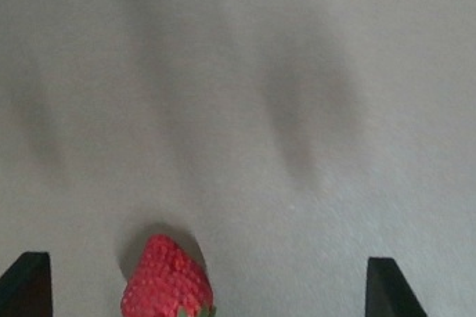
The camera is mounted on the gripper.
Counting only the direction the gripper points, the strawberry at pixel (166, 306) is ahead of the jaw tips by 0.012 meters.
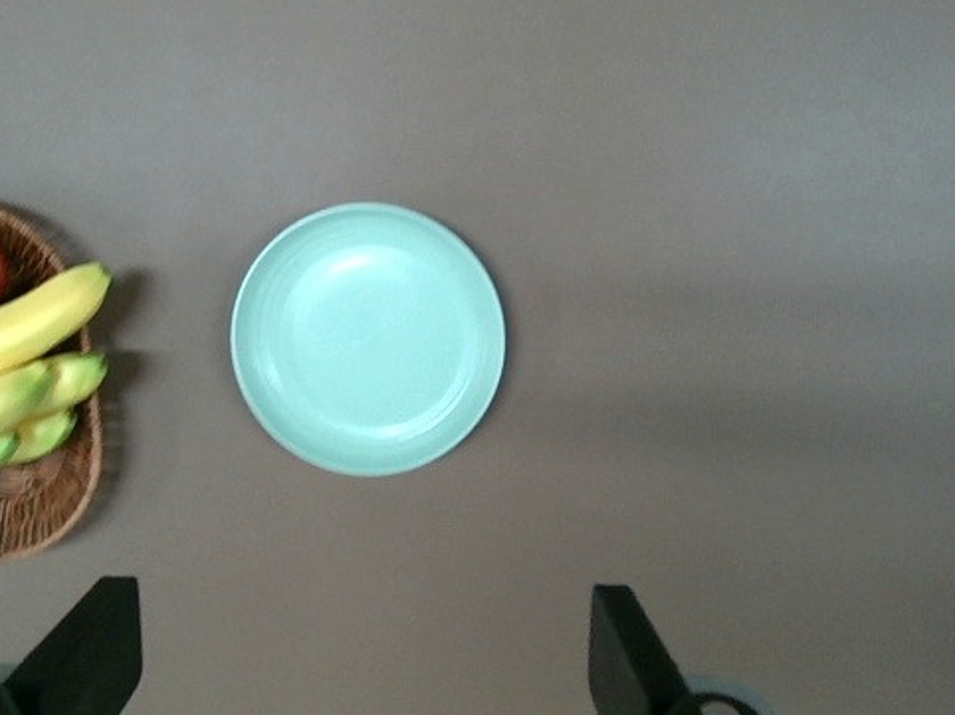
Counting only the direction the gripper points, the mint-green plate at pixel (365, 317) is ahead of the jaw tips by 0.416 meters.
